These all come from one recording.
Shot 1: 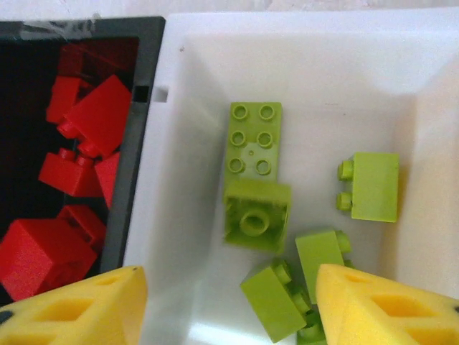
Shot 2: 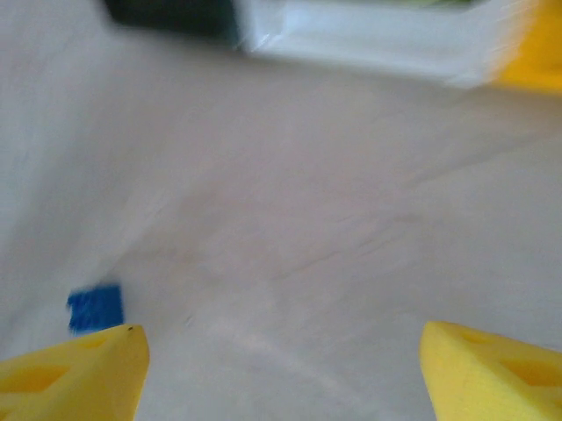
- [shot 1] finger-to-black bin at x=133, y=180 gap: 55 mm
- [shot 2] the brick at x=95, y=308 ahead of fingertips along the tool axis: 119 mm
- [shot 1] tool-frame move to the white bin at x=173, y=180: 24 mm to the left, then 17 mm up, then 37 mm forward
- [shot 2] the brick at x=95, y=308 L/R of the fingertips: Left
